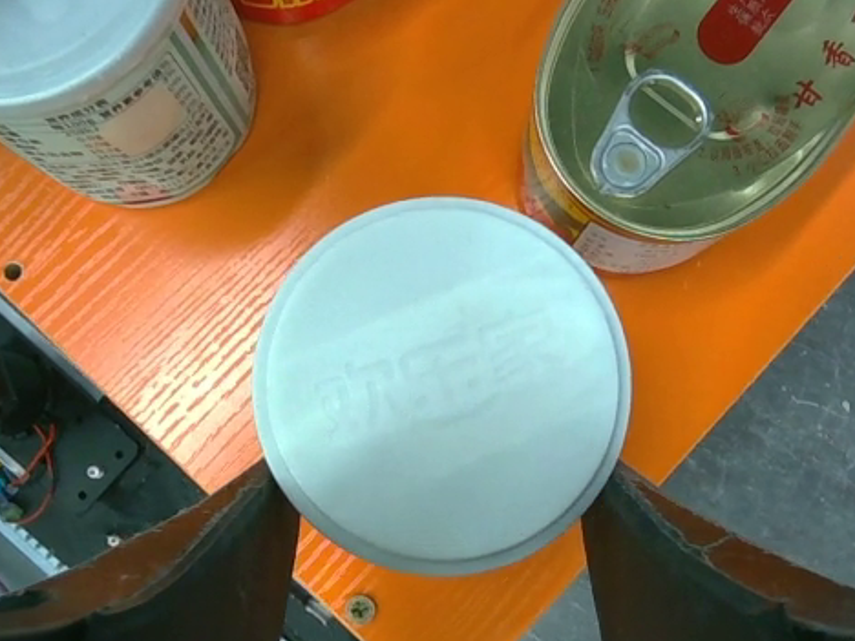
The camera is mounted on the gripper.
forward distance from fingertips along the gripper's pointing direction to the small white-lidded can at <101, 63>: 4.7 centimeters.
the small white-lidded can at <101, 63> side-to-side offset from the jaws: Left 6.1 centimeters.
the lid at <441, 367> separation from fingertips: 3.6 centimeters.
